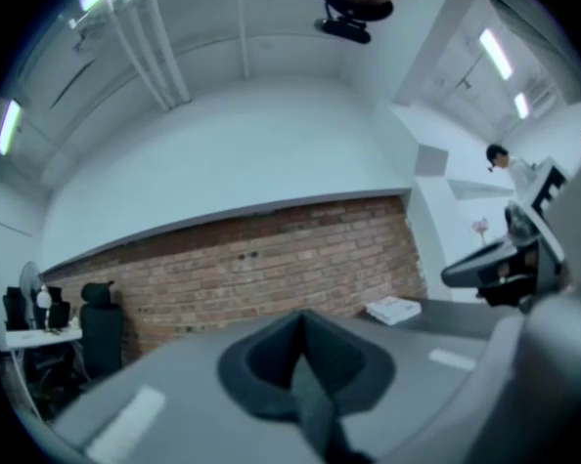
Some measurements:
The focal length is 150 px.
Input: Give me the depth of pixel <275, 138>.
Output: 83.0 cm, roughly.
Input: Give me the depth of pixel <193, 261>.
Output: 74.4 cm, roughly.
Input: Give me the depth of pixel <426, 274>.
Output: 71.9 cm, roughly.
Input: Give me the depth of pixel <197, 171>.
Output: 74.8 cm, roughly.
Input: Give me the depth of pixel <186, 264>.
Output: 73.7 cm, roughly.
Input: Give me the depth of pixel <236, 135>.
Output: 83.2 cm, roughly.
